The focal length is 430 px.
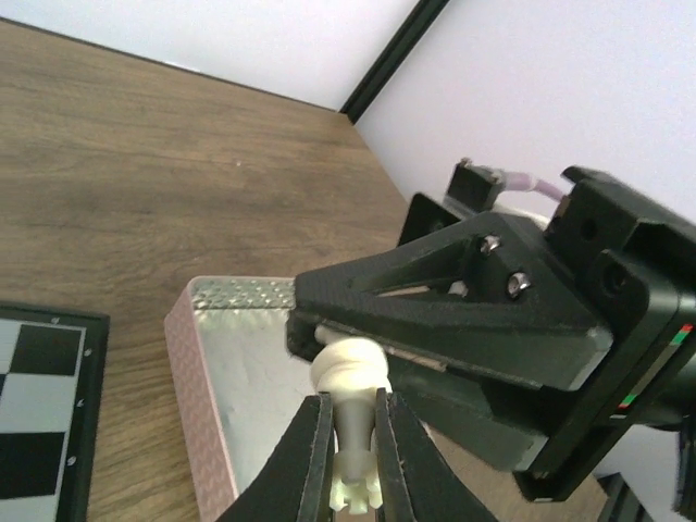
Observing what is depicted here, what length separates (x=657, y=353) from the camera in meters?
0.104

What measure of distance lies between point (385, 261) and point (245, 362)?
236mm

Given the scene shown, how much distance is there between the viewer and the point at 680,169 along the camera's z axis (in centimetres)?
51.2

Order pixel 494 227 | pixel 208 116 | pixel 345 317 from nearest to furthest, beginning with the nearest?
pixel 345 317 < pixel 494 227 < pixel 208 116

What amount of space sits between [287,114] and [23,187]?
39.8 centimetres

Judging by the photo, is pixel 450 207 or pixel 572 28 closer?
pixel 450 207

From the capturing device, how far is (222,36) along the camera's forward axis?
1.910 feet

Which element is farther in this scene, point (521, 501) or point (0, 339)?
point (521, 501)

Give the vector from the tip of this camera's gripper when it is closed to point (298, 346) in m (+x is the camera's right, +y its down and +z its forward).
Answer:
(-0.017, -0.011, 0.031)

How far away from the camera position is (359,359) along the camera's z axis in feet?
0.333

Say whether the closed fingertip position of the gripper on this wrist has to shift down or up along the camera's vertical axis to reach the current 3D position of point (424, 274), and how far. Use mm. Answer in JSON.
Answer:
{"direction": "up", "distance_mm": 31}

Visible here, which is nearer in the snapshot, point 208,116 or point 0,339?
point 0,339

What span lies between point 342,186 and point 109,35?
339 millimetres

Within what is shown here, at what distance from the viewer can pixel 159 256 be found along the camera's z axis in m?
0.353

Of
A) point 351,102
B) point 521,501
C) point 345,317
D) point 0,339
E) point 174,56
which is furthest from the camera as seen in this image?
point 351,102

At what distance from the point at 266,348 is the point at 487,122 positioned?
0.511 m

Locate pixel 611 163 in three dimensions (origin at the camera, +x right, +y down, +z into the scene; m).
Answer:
(0.343, -0.134, 0.559)

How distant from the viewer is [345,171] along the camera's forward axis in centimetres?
64.4

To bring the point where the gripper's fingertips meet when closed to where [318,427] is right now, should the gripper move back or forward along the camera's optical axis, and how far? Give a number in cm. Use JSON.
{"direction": "back", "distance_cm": 2.1}

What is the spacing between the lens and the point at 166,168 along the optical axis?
1.386ft

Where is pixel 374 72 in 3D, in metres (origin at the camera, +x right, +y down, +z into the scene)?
(0.040, -0.348, 0.768)

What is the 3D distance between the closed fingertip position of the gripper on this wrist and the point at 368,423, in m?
0.008

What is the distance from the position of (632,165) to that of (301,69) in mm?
509

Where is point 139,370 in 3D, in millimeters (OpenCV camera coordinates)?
(-144, 72, 287)

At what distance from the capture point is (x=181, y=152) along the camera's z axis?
0.449 meters

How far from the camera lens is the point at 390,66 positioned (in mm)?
756

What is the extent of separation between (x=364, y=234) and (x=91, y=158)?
31.7 centimetres
